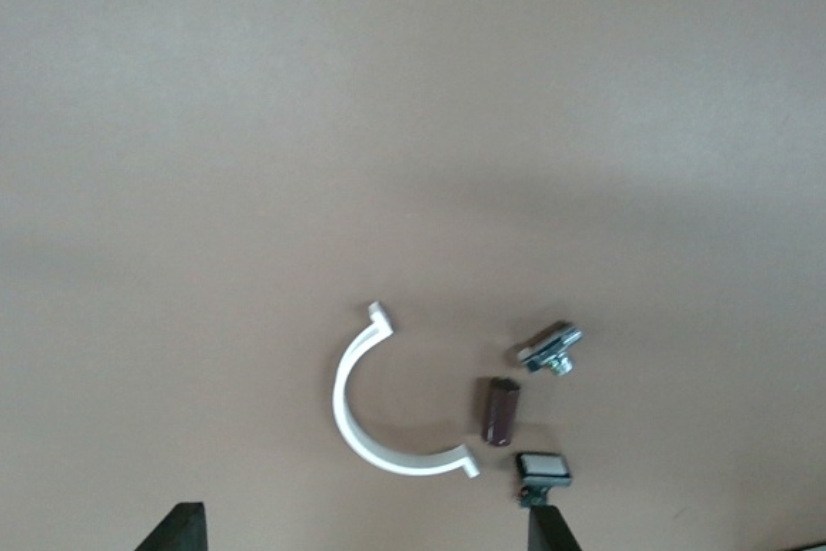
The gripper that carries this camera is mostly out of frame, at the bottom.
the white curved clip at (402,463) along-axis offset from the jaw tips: 0.372 m.
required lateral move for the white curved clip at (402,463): Right.
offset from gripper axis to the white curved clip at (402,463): 0.010 m right and 0.104 m down.
